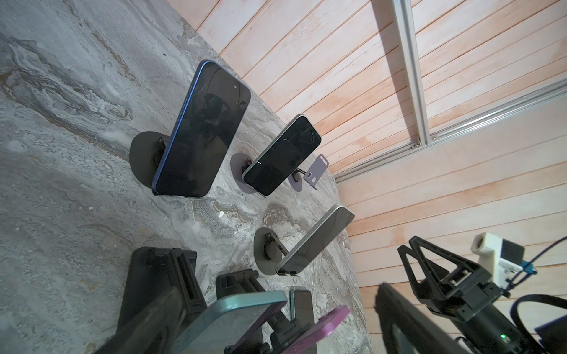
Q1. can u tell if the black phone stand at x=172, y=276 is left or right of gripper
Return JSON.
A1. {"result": "left"}

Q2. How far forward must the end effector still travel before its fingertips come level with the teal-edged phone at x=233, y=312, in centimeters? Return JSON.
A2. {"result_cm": 0.9}

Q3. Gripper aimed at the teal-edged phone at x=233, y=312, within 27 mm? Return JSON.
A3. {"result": false}

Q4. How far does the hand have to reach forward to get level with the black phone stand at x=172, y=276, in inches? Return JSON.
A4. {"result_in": 2.7}

